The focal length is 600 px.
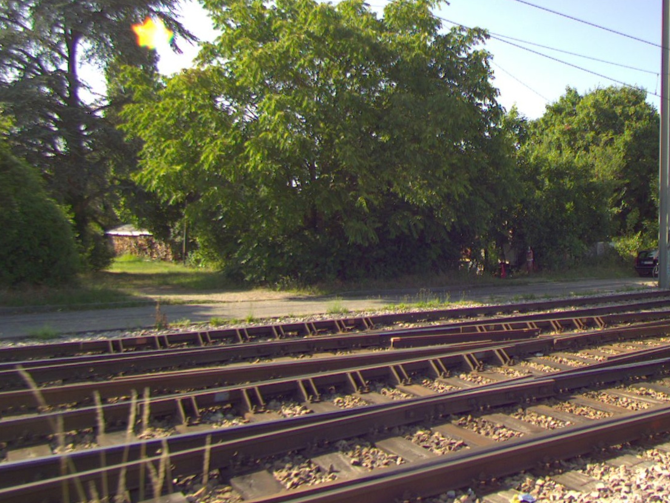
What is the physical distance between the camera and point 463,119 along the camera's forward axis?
1819cm

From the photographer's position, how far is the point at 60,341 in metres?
9.44

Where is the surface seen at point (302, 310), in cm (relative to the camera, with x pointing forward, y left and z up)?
(1392, 69, -127)

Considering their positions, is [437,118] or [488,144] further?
[488,144]

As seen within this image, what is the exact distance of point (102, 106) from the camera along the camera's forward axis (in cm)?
3121

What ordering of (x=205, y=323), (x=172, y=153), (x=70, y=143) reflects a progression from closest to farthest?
(x=205, y=323) → (x=172, y=153) → (x=70, y=143)

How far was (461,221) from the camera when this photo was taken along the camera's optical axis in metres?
21.5

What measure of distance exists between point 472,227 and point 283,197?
275 inches

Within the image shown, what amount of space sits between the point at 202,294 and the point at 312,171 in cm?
619

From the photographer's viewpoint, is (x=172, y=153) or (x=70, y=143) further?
(x=70, y=143)

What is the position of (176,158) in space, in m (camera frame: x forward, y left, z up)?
(19.72, 4.83, 2.81)

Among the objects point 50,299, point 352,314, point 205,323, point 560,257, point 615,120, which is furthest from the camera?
point 615,120

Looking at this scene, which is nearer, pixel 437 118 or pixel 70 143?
pixel 437 118

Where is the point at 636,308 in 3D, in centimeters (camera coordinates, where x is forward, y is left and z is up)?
(1381, -734, -135)

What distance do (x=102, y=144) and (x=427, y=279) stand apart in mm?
14661

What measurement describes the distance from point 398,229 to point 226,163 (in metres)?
5.85

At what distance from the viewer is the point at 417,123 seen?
18081 mm

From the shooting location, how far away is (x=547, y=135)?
38088 mm

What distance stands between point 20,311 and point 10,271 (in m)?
1.72

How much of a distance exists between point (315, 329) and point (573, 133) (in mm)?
35918

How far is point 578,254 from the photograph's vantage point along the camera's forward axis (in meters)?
31.8

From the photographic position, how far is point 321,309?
13895 mm

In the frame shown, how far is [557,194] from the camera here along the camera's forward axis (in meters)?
29.8
